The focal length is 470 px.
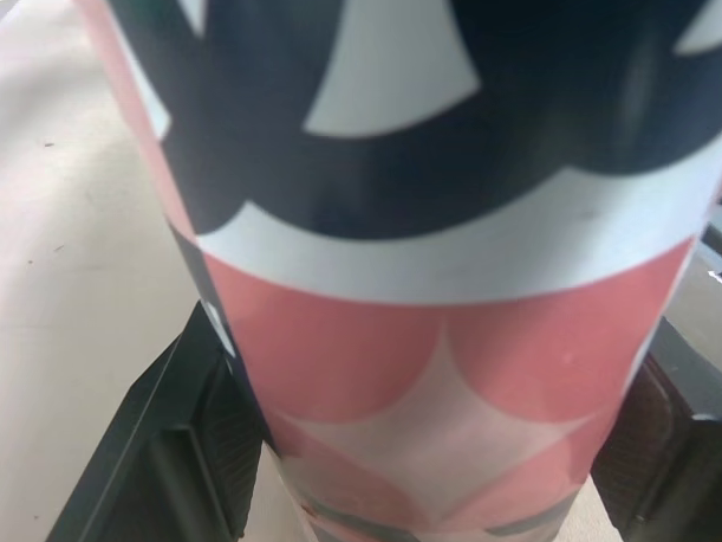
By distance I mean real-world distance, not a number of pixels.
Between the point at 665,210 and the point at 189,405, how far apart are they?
58 millimetres

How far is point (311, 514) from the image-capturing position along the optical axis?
71 millimetres

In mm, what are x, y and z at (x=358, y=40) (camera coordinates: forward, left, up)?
(34, 0, 17)

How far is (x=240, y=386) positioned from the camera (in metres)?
0.06

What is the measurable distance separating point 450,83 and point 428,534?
56 mm

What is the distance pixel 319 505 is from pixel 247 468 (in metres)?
0.01

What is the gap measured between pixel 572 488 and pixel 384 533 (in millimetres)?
28

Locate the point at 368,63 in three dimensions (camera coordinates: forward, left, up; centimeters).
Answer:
(3.4, -0.1, 1.6)

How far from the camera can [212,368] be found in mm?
63

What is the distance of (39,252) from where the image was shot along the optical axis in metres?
0.17

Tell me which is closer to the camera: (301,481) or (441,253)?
(441,253)

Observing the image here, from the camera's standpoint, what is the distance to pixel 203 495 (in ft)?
0.20

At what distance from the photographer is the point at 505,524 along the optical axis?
0.204ft

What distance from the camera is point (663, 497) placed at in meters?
0.06

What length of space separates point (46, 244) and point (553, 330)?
19.2 centimetres

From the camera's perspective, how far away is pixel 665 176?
41 mm

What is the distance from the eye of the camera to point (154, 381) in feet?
0.21

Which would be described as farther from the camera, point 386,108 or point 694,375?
point 694,375

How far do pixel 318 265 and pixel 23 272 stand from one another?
0.17 metres

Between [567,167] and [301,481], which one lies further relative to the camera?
[301,481]

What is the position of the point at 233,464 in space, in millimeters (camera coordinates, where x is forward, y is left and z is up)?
(65, 18, -27)
